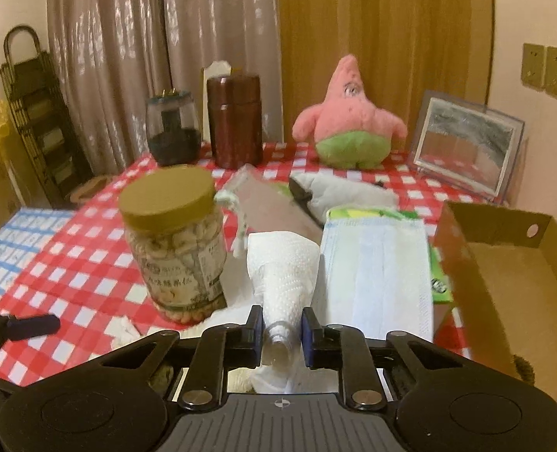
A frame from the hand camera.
(1) I'd like the distance from the camera to the surface at 488,238. Report lengths in centimetres. Round it. Number only.
Solution: 35
(2) quick q: the box seen at 515,271 under 10 centimetres from the cam? Reply YES or NO.
Solution: NO.
(3) Please tell me the depth of the mask seen at 379,267 as seen from the camera. Report lengths in centimetres. Round it. Number only.
Solution: 21
(4) Where along the depth axis is the surface at 307,261, counting from the camera? Report lengths in centimetres. Round it. Number only.
Solution: 15
(5) distance camera the surface at 429,47
Report lengths in centimetres. Round it. Number only.
Solution: 50
(6) How much deeper does the surface at 431,159 sit in the image than the surface at 499,269? Report lengths in centimetres. Round it. Number only.
Solution: 21
(7) What's the distance to the surface at 495,250 from the camera position? Report lengths in centimetres. Round it. Number only.
Solution: 34
(8) Could you work out the distance between the mask seen at 379,267 and the box seen at 515,271? Report lengths in centimetres. Round it. Number only.
Solution: 27
